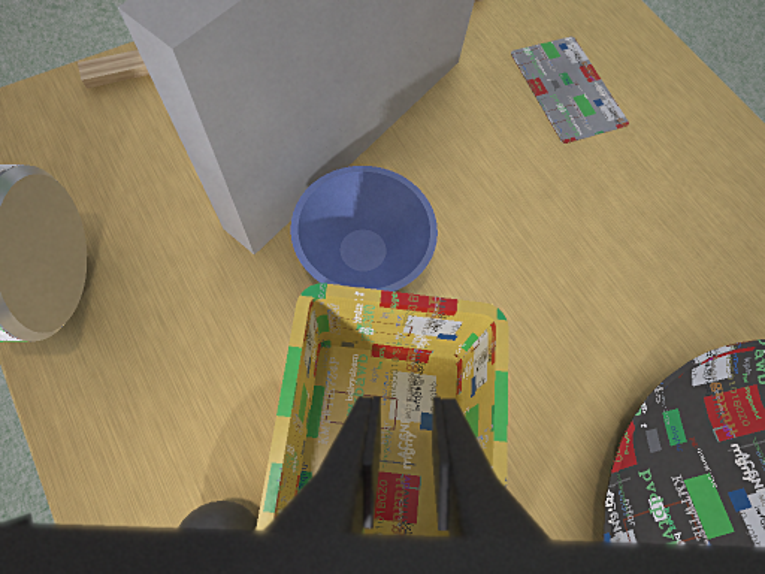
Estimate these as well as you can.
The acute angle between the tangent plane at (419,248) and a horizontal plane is 54°.
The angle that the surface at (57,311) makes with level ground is 90°.
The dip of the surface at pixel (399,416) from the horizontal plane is 0°.
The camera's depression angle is 68°.
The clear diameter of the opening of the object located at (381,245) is 73 mm.
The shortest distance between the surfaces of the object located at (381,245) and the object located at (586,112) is 124 mm.
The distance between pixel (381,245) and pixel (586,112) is 181 mm.
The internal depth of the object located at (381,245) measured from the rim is 28 mm.
